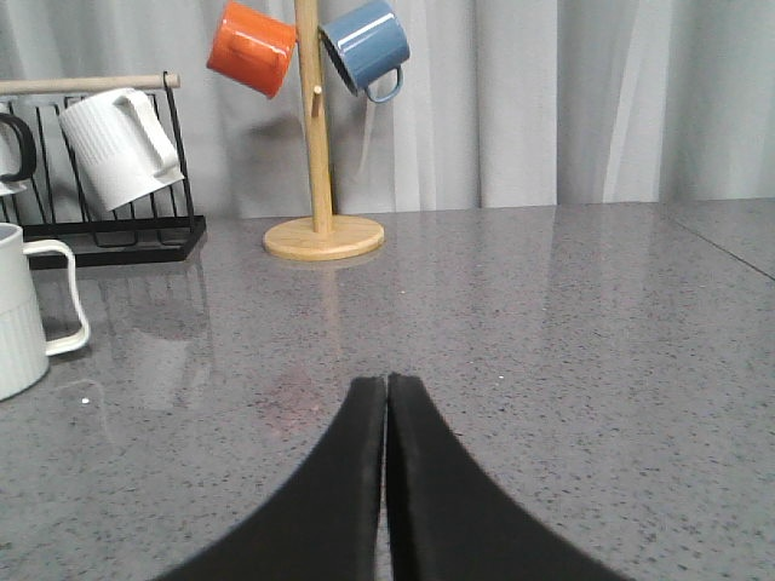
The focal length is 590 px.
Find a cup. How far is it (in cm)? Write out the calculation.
Pixel: (125, 151)
Opposite edges: (97, 95), (146, 194)
Span in the image = sqrt((146 - 97)^2 + (194 - 95)^2) = 110 px
Actual span: about 9.7 cm
Distance = focal length * actual span / span in the image = 590 * 9.7 / 110 = 52.0 cm
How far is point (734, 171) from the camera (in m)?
0.736
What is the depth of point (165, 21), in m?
0.688
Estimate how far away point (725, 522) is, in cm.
25.9
